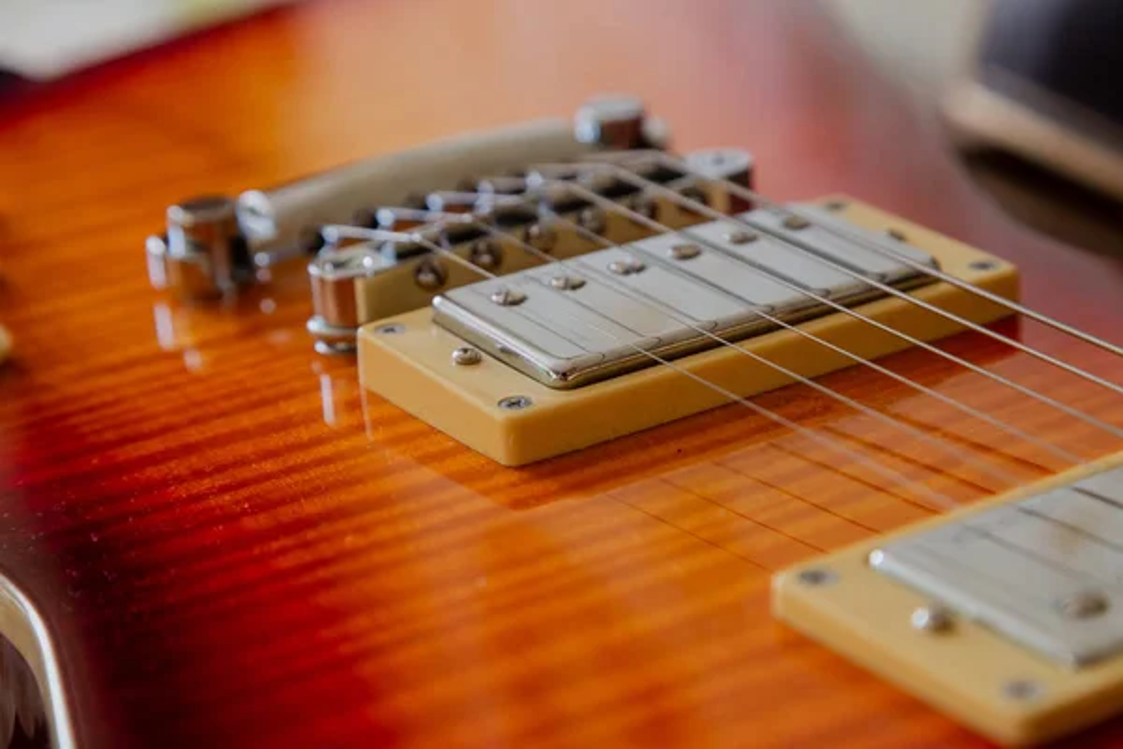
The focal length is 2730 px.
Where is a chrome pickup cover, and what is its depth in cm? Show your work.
Location: (672, 293)
Opposite edges: (444, 326), (927, 255)
Apparent size = √((927 - 444)² + (326 - 255)²) = 488 px
True size ≈ 6.5 cm
Distance from the camera = focal length × true size / apparent size = 2730 × 6.5 / 488 = 36.4 cm
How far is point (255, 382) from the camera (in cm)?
37.9
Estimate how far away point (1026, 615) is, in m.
0.29
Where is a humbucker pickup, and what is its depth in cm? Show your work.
Location: (674, 317)
Opposite edges: (365, 384), (1011, 266)
Apparent size = √((1011 - 365)² + (384 - 266)²) = 657 px
True size ≈ 8.7 cm
Distance from the camera = focal length × true size / apparent size = 2730 × 8.7 / 657 = 36.2 cm
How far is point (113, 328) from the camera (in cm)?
40.5
